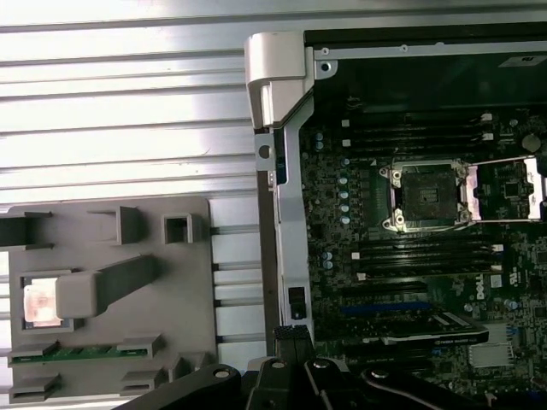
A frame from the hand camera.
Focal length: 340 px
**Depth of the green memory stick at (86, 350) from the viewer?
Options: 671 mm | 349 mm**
349 mm

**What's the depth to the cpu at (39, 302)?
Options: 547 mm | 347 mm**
347 mm

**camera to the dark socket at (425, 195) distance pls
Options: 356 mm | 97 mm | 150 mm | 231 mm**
356 mm

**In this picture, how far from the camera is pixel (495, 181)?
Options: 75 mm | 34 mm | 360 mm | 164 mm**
360 mm

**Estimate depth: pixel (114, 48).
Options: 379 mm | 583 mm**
379 mm

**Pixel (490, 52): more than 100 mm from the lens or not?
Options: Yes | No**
Yes

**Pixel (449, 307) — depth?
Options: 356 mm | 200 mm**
356 mm

